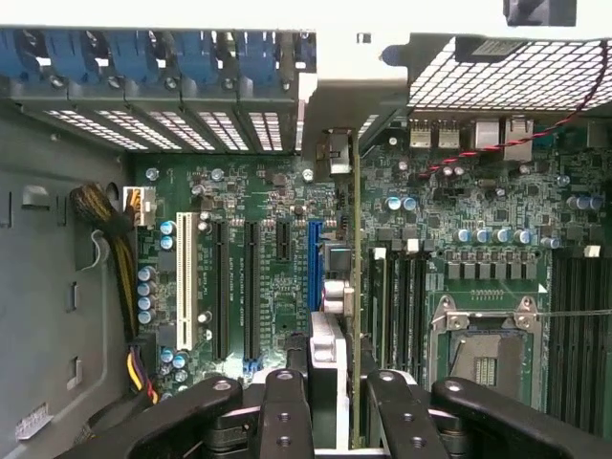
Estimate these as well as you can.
What's the camera depth reading for pixel x=123, y=14? (Unit: centimeters)
9.2 cm

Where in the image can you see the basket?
not in this picture

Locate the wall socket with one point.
not visible

Point to an empty CPU socket.
x=488, y=350

